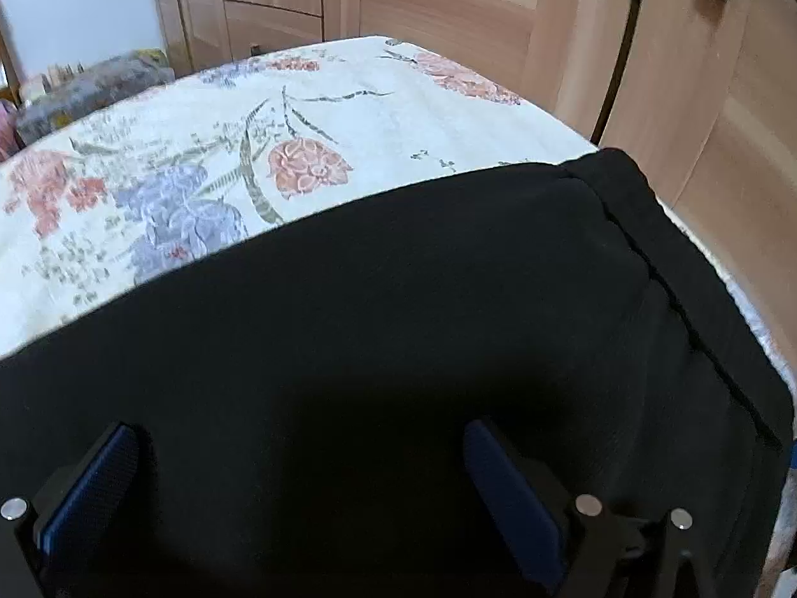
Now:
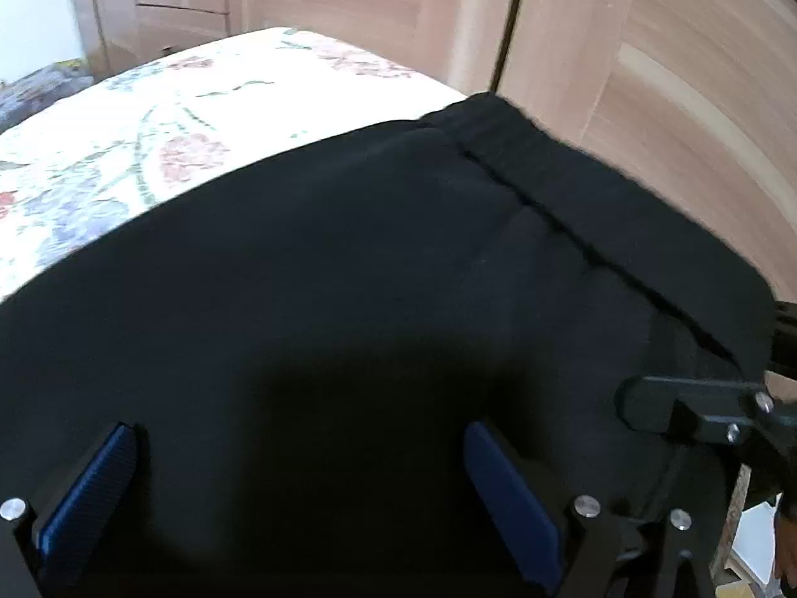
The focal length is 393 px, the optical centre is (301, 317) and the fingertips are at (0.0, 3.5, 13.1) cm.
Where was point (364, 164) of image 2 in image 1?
[519, 208]
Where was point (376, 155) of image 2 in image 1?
[530, 201]
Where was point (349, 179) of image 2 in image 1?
[501, 222]
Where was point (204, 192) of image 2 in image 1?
[338, 213]
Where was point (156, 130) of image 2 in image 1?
[265, 131]
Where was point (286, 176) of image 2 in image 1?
[444, 208]
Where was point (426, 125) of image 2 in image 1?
[573, 176]
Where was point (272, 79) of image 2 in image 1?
[384, 91]
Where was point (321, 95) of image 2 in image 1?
[435, 113]
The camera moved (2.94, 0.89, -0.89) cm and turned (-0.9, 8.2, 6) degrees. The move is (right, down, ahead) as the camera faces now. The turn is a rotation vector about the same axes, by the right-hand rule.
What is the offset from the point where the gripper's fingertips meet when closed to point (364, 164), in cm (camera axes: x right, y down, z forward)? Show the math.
In image 1: (519, 208)
Lens distortion: too large to triangulate
Depth: about 14.6 cm
Right of the camera: about 2.5 cm
Down from the camera: about -6.0 cm
From the fingertips = (right, down, depth) - fingertips = (2.5, -6.0, 14.6) - (0.0, 3.5, 13.1) = (2.5, -9.5, 1.5) cm
Would the fingertips close on that exact spot? no
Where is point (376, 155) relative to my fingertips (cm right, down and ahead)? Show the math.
In image 1: (530, 201)
Lens distortion: too large to triangulate
Depth: about 15.0 cm
Right of the camera: about 3.1 cm
Down from the camera: about -6.6 cm
From the fingertips = (right, down, depth) - fingertips = (3.1, -6.6, 15.0) - (0.0, 3.5, 13.1) = (3.1, -10.1, 1.9) cm
Would the fingertips close on that exact spot? no
